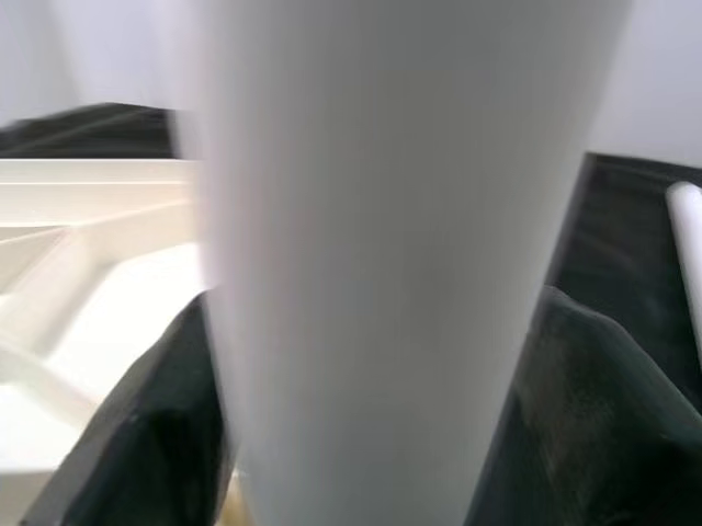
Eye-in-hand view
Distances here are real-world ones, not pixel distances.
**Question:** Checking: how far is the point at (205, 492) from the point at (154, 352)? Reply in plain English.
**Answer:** About 22mm apart.

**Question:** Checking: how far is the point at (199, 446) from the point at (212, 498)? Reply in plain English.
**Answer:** About 10mm apart.

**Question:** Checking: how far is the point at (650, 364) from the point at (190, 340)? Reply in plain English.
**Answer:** About 69mm apart.

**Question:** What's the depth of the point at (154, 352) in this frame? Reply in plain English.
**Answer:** That's 66mm.

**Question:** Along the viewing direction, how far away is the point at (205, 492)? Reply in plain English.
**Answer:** Roughly 64mm.

